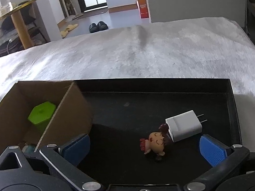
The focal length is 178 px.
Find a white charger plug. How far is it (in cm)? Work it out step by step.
Position in the image: (183, 126)
Edge pixels: (168, 131), (199, 120)
Size in pixels = √((199 − 168)² + (131 − 120)²) = 33 px
Physical size ≈ 4.5 cm
Depth = focal length × physical size / size in pixels = 178 × 4.5 / 33 = 24.3 cm
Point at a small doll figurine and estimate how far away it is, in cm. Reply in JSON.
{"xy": [156, 144], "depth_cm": 20.9}
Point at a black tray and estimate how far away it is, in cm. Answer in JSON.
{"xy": [234, 107], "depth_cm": 22.3}
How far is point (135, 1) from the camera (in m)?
2.20
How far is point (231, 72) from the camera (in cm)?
32.2
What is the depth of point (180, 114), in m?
0.24
